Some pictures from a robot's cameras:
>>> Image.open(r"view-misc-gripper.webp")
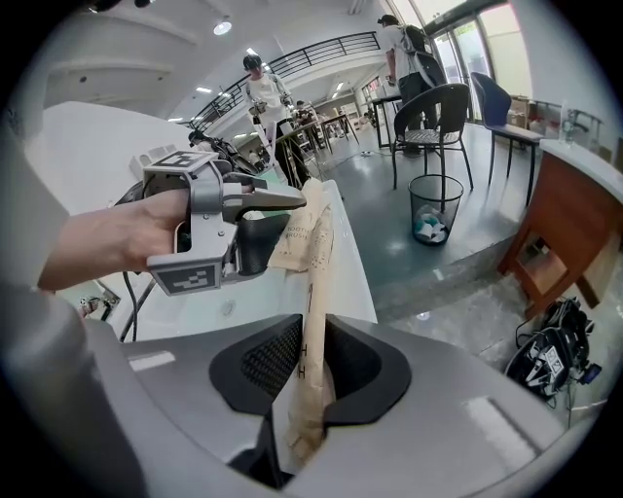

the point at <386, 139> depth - 79.5 inches
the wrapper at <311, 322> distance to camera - 3.7 inches
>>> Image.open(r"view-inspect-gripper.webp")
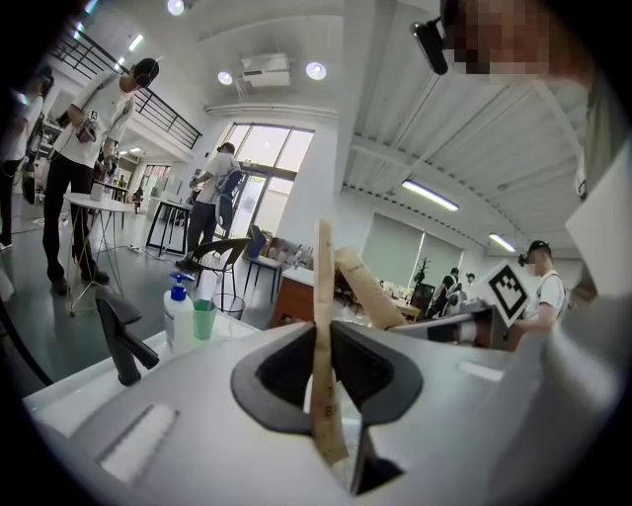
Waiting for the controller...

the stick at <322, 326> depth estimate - 4.0 inches
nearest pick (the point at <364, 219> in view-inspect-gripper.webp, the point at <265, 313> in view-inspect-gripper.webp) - the point at <265, 313> in view-inspect-gripper.webp
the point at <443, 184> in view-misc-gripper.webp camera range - 23.9 inches
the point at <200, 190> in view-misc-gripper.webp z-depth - 4.0 inches
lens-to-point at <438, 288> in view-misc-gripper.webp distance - 18.7 inches
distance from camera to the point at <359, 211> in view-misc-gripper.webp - 40.7 inches
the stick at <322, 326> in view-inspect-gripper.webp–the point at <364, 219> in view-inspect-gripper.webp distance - 166.4 inches
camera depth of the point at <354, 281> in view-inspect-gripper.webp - 7.5 inches
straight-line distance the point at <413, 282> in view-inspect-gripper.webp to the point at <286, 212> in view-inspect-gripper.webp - 167.2 inches
